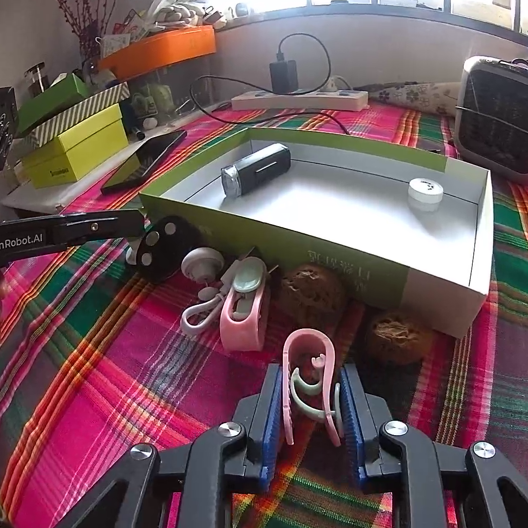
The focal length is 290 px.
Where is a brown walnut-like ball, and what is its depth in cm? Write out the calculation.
Location: (399, 340)
Opposite edges: (391, 364), (407, 314)
Size in the image = sqrt((407 - 391)**2 + (364 - 314)**2) = 52 px
Actual size ~ 2.2 cm
Depth = focal length * actual size / size in the image = 290 * 2.2 / 52 = 12.3 cm
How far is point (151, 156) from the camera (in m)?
0.318
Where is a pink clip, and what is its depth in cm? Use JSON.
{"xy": [311, 342], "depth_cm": 12.4}
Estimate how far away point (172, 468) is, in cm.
6.5
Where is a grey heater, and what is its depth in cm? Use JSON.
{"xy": [510, 107], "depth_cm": 19.4}
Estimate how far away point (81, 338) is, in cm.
15.2
